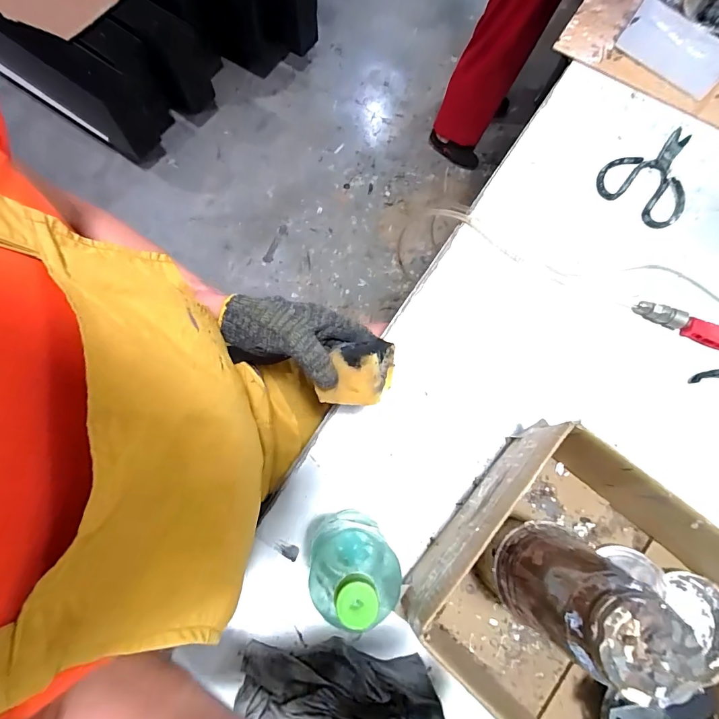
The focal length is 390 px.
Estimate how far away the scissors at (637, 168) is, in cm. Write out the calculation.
Edges: (672, 131), (672, 224)
Real span parallel to the image plane ~ 14.1 cm
Span in pixels = 224 - 131 = 93 px
Distance = focal length * real span / span in pixels = 390 * 14.1 / 93 = 59.1 cm
